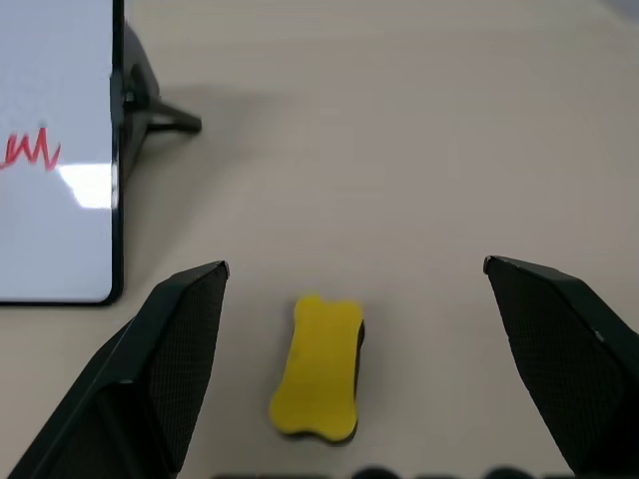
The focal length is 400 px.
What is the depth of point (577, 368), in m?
0.07
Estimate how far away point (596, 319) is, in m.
0.07
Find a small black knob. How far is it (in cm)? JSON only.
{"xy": [150, 106], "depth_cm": 24.4}
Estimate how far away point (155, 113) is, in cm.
25.4
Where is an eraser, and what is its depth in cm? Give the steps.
Pixel: (322, 368)
Edge pixels: (309, 435), (333, 301)
Apparent span = sqrt((333 - 309)^2 + (435 - 301)^2) = 136 px
Physical span ≈ 6.3 cm
Distance = focal length * physical span / apparent span = 400 * 6.3 / 136 = 18.5 cm
